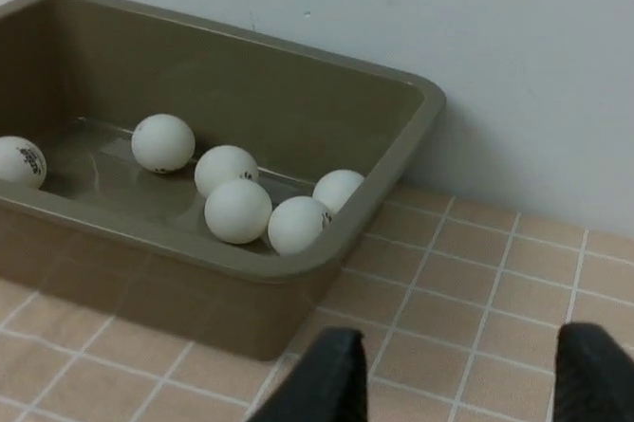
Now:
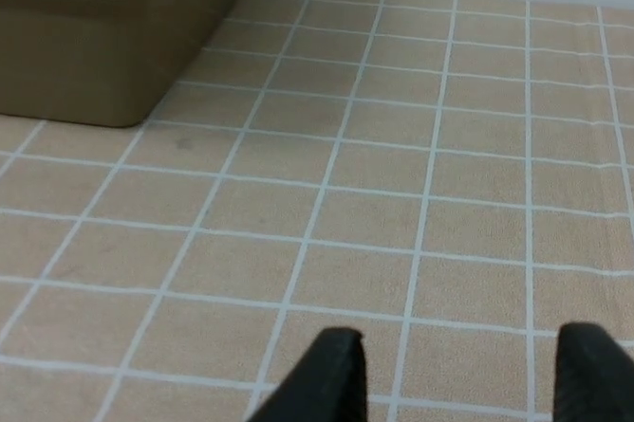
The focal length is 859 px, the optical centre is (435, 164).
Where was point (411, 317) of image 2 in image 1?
out of view
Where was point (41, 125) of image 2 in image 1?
[189, 347]
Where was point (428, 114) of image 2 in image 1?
[546, 382]
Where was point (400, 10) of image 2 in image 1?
[530, 242]
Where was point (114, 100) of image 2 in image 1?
[258, 342]
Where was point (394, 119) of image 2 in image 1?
[512, 384]
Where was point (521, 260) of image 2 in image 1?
out of view
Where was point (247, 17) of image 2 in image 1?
[386, 233]
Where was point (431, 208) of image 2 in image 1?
out of view
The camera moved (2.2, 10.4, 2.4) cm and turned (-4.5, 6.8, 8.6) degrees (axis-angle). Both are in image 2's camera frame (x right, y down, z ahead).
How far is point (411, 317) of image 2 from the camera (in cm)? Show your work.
Same point in image 1: out of view, so can't triangulate
Depth by eye ≈ 34.0 cm
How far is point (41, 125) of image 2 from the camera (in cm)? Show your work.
Same point in image 1: (189, 347)
Lens distortion: small
Corrected for the turn = (189, 347) rotated by (4.5, -6.8, -8.6) degrees = (106, 327)
Disparity in y = 327 - 125 = 202 px
Pixels from centre = 327 - 164 = 163 px
Depth = (focal length · move down - pixels from centre · move ahead) / disparity = (859 · 10.4 - 163 · 2.4) / 202 = (8933.6 - 391.2) / 202 = 8542.4 / 202 = 42.3 cm
